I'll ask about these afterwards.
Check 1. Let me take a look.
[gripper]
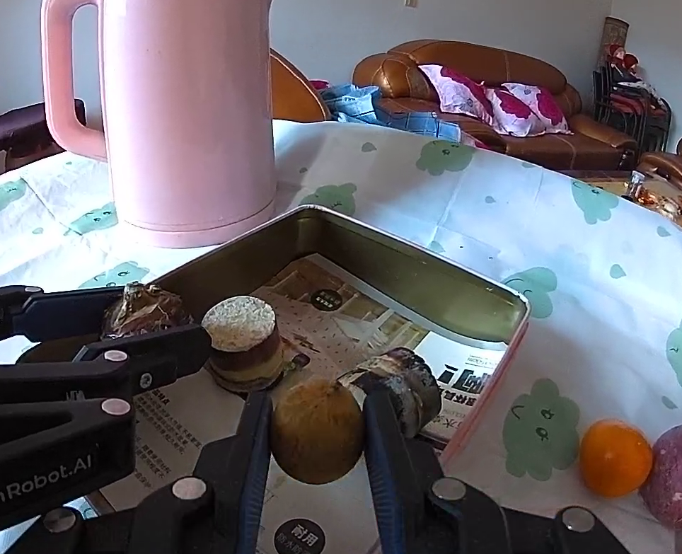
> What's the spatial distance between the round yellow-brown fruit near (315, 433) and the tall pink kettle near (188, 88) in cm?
24.3 centimetres or so.
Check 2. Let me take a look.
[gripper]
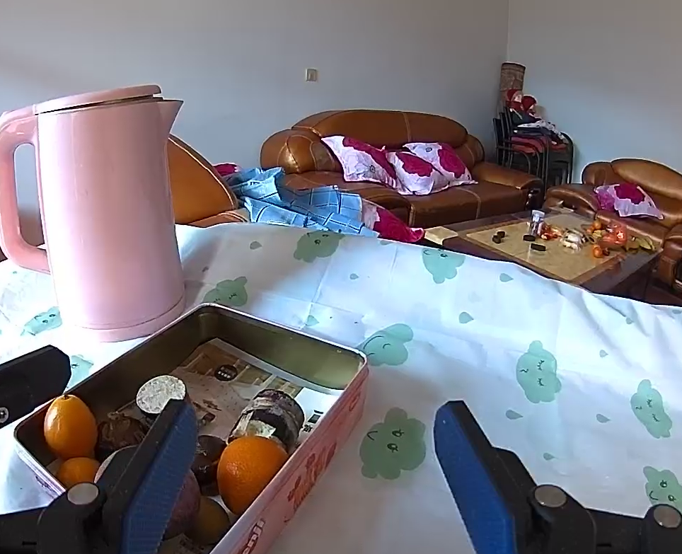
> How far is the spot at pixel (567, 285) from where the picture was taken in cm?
40.3 centimetres or so.
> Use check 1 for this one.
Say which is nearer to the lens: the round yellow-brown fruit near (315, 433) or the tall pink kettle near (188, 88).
I'd say the round yellow-brown fruit.
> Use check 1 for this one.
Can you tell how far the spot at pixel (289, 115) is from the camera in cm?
I'd say 115.8 centimetres.
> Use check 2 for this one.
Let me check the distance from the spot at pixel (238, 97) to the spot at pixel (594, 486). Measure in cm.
I get 271.3 centimetres.
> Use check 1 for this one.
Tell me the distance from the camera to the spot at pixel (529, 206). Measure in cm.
I'd say 32.5 centimetres.
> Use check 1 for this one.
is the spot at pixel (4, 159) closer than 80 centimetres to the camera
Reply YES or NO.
NO.
